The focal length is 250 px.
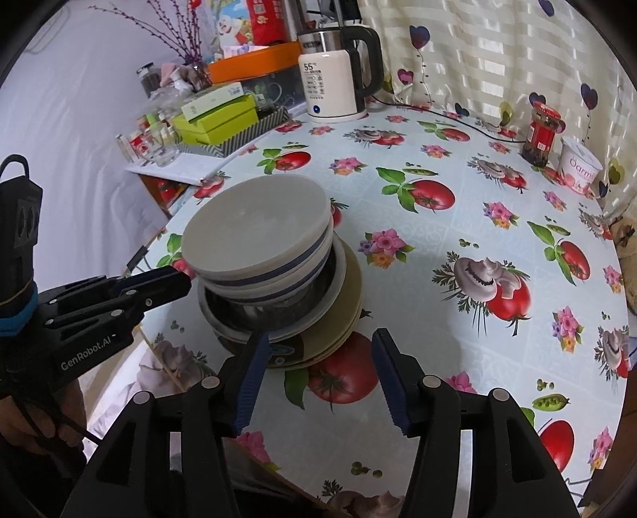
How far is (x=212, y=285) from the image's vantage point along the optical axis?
0.476 feet

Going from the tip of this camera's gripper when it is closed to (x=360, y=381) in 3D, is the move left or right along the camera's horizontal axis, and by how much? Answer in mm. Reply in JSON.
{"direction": "right", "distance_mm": 34}

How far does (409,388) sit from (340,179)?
32.3cm

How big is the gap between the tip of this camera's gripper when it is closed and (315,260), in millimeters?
48

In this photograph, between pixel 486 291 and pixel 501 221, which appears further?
pixel 501 221

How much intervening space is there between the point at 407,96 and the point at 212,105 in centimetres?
49.9

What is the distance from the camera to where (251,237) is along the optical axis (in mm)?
149

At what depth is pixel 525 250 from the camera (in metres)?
0.223

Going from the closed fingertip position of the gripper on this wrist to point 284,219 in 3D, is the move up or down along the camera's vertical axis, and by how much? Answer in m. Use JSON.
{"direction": "up", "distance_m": 0.070}

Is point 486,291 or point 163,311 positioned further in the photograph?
point 163,311

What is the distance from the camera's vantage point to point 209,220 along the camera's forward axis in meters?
0.173

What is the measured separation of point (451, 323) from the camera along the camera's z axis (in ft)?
0.656

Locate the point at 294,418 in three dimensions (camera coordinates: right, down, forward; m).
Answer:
(-0.019, 0.123, 0.178)

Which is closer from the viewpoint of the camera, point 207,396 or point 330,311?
point 207,396

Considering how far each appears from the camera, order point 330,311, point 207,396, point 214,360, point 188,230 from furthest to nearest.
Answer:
point 214,360 > point 330,311 > point 188,230 > point 207,396

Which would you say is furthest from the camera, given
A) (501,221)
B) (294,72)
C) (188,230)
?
(294,72)

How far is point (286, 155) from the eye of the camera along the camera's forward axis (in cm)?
42.1

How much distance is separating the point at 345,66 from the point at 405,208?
0.366 m

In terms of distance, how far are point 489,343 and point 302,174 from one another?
34.8cm

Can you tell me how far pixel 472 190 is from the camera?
294 millimetres

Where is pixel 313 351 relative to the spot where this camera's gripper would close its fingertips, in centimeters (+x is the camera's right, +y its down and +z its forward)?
(-0.5, 2.4, 4.8)

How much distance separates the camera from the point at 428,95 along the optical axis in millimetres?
459

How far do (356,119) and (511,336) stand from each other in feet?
1.722

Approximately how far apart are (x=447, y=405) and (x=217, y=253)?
142 mm

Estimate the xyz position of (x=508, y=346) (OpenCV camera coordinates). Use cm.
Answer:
(18.1, 7.1, 17.2)

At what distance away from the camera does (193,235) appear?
6.30 inches

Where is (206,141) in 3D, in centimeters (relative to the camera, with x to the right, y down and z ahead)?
(-27.2, -31.4, 49.0)
